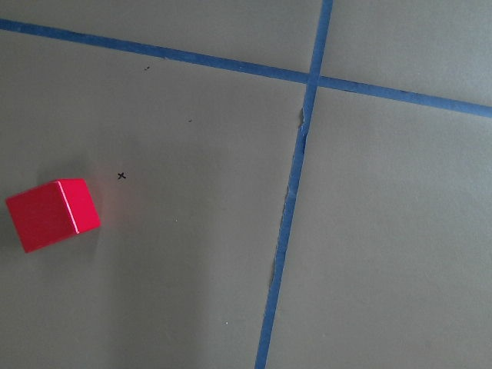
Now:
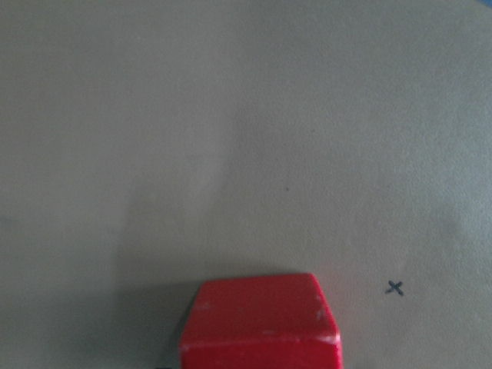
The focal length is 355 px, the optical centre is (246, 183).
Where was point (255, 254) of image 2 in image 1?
[55, 177]
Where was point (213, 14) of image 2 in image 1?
[10, 80]
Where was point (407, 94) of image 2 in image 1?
[99, 91]
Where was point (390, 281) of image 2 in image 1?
[118, 173]
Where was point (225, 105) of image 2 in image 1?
[24, 115]
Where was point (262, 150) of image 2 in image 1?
[45, 130]
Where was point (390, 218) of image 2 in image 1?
[109, 145]
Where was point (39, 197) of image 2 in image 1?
out of view
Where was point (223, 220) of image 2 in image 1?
[37, 165]
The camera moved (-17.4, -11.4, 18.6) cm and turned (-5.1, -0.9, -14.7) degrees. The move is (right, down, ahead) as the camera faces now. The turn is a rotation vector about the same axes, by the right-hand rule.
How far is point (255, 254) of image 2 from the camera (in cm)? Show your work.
In image 1: (55, 177)
Lens distortion: small
With the camera's turn undone = (55, 177) rotated by (5.1, 0.9, 14.7) degrees = (72, 98)
Disparity in x = 72 - 255 = -183 px
Pixels from centre = 72 - 246 = -174 px
Depth = (focal length * move right - pixels from centre * move ahead) / disparity = (355 * (-17.4) - (-174) * 18.6) / (-183) = (-6177 - (-3236.4)) / (-183) = -2940.6 / (-183) = 16.1 cm
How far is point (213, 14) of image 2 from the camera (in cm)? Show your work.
In image 1: (10, 80)
Lens distortion: small
With the camera's turn undone = (10, 80) rotated by (5.1, 0.9, 14.7) degrees = (48, -12)
Disparity in x = 48 - 213 = -165 px
Pixels from centre = 48 - 246 = -198 px
Depth = (focal length * move right - pixels from centre * move ahead) / disparity = (355 * (-17.4) - (-198) * 18.6) / (-165) = (-6177 - (-3682.8)) / (-165) = -2494.2 / (-165) = 15.1 cm
